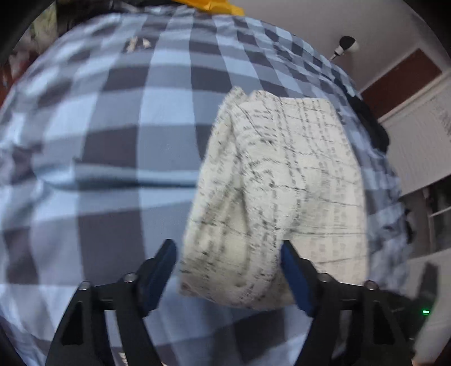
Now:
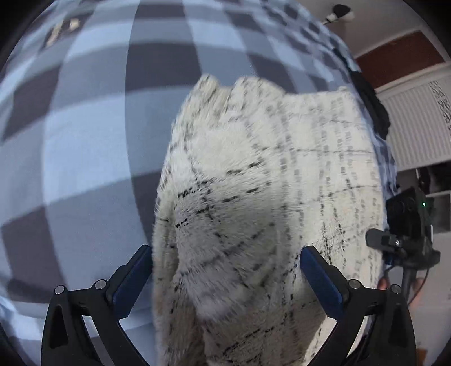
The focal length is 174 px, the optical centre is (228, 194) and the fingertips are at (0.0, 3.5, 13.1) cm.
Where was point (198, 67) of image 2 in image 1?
[230, 83]
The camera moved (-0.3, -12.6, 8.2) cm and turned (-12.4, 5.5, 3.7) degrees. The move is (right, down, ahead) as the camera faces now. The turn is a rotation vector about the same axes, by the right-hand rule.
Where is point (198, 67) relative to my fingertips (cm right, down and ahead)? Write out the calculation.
Same point in image 1: (230, 83)
Lens distortion: too large to triangulate
Estimated depth: about 14.4 cm
Right of the camera: about -3.2 cm
Down from the camera: about -13.3 cm
From the fingertips = (right, down, depth) - fingertips = (-3.2, -13.3, 14.4) - (0.0, 3.5, 13.1) = (-3.2, -16.8, 1.3) cm
Between the fingers? no
